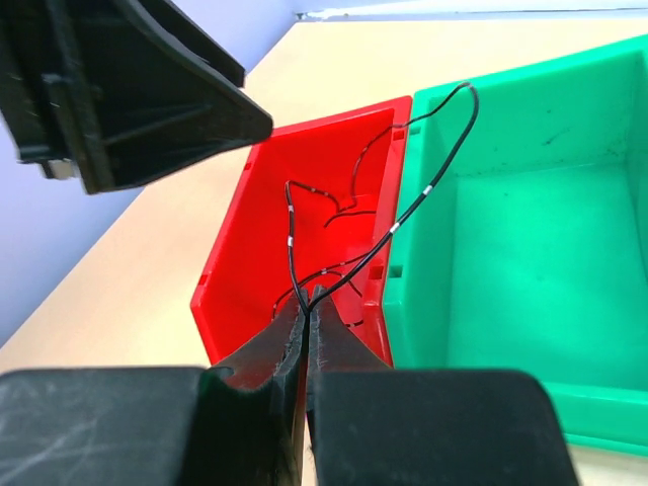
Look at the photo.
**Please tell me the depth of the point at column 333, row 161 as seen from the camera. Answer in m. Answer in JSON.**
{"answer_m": 0.290}

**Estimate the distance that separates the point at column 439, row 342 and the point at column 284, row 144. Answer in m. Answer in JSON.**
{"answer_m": 0.171}

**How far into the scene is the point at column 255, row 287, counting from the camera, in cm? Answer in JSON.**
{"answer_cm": 26.9}

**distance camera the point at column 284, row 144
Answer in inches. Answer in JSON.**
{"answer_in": 11.3}

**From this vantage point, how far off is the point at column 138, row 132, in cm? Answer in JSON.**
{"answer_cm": 15.1}

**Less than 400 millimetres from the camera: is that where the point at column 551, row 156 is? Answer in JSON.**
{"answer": true}

